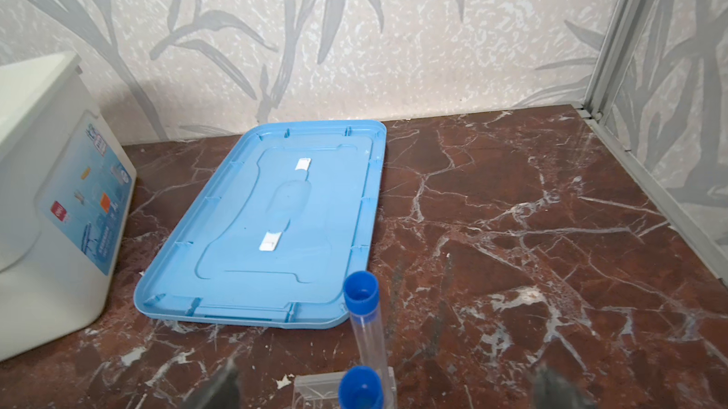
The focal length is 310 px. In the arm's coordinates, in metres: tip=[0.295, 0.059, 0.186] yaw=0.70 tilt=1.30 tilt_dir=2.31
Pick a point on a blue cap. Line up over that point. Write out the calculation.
Blue cap: at (362, 398)
Going straight down, the gripper lands at: (386, 402)
Gap right in the image ≈ -0.009 m
Gap up in the image ≈ 0.002 m
Image right, in the arm's axes = (cos(yaw), sin(yaw)) = (cos(0.70), sin(0.70)) = (0.765, 0.644)
Image up, in the arm's axes = (-sin(yaw), cos(yaw)) = (-0.644, 0.765)
Move = gap right · image right + gap up · image up = -0.009 · (0.765, 0.644) + 0.002 · (-0.644, 0.765) = (-0.008, -0.004) m
Goal = tip + move = (0.295, 0.059) + (-0.008, -0.004) = (0.287, 0.055) m
Distance to move = √((-0.008)² + (-0.004)²) = 0.009 m
Lined up to begin with (within 0.02 m)? 0.009 < 0.02, so yes
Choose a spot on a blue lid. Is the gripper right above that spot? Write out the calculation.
Blue lid: at (260, 252)
Going straight down, the gripper lands at: (386, 402)
Gap right in the image ≈ -0.162 m
Gap up in the image ≈ 0.198 m
Image right, in the arm's axes = (cos(yaw), sin(yaw)) = (cos(0.70), sin(0.70)) = (0.765, 0.644)
Image up, in the arm's axes = (-sin(yaw), cos(yaw)) = (-0.644, 0.765)
Move = gap right · image right + gap up · image up = -0.162 · (0.765, 0.644) + 0.198 · (-0.644, 0.765) = (-0.251, 0.047) m
Goal = tip + move = (0.295, 0.059) + (-0.251, 0.047) = (0.044, 0.106) m
Distance to move = √((-0.251)² + 0.047²) = 0.255 m
Lined up (within 0.02 m)? 0.255 ≥ 0.02, so no
